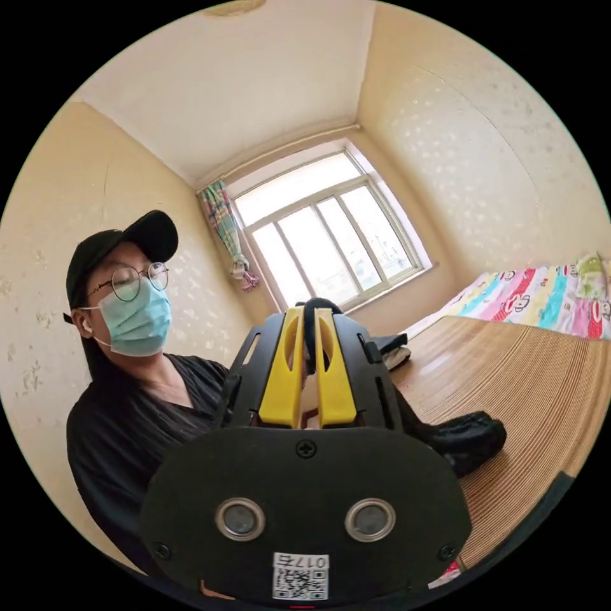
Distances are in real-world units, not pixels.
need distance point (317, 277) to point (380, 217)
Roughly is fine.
About 4 feet
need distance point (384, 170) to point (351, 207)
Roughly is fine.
About 2 feet
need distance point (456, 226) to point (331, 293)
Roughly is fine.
About 5 feet
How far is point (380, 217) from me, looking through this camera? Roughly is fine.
About 6 feet
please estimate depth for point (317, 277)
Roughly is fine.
About 7 feet
